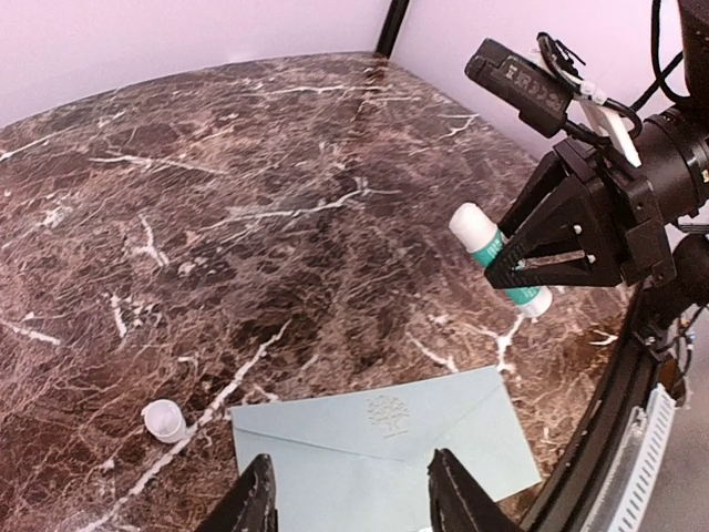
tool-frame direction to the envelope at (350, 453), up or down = down
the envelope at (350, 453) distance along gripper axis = 10.2 centimetres
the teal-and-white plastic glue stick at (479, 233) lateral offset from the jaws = 7.2 centimetres right
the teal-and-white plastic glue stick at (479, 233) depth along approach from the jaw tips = 13.3 centimetres
